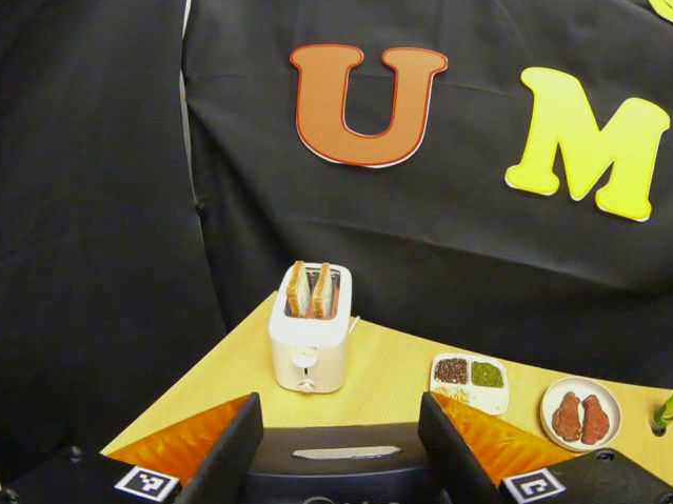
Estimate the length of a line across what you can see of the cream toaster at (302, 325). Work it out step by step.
Actual size ≈ 11.2 cm
Edge pixels: (269, 320), (349, 334)
Apparent size = √((349 − 269)² + (334 − 320)²) = 81 px
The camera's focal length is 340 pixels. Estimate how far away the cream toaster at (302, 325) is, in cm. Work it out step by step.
Depth = focal length × actual size ÷ apparent size = 340 × 11.2 ÷ 81 = 47.0 cm
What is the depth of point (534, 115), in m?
0.485
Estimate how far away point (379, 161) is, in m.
0.626
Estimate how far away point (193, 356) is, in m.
0.928
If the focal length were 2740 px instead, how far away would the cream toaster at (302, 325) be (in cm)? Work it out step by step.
Depth = focal length × actual size ÷ apparent size = 2740 × 11.2 ÷ 81 = 378.9 cm
